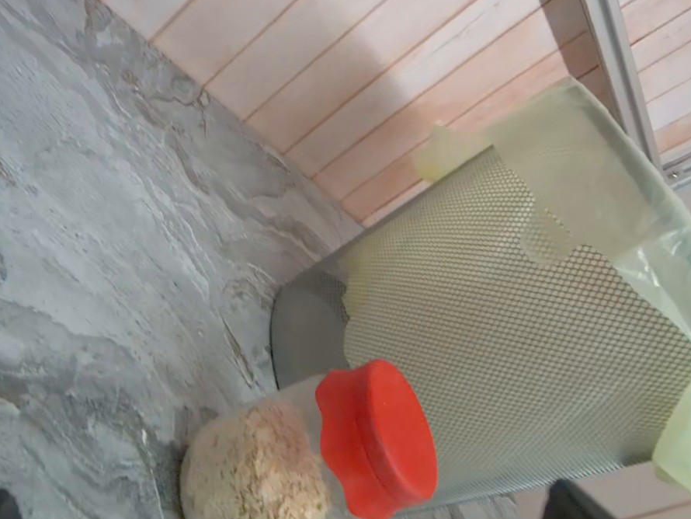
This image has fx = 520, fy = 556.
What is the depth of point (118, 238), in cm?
34.1
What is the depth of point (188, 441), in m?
0.310
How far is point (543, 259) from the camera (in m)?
0.312
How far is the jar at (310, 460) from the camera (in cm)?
27.2
